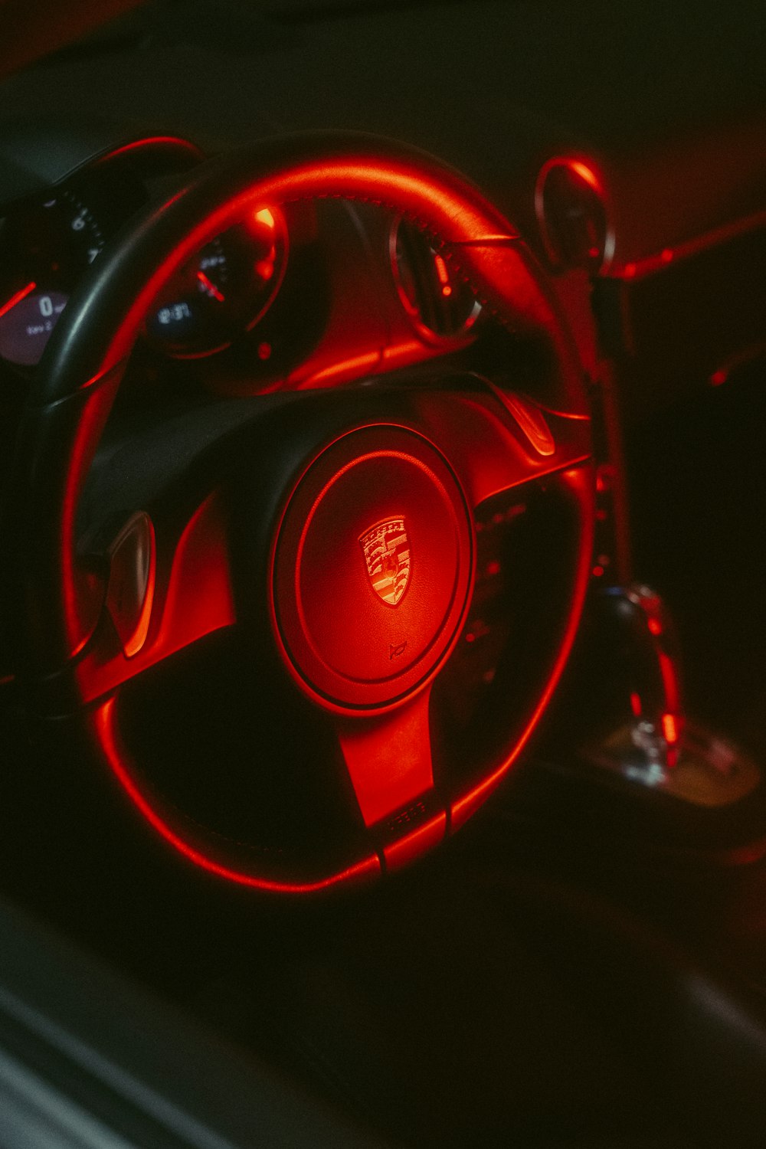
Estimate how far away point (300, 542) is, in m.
1.205
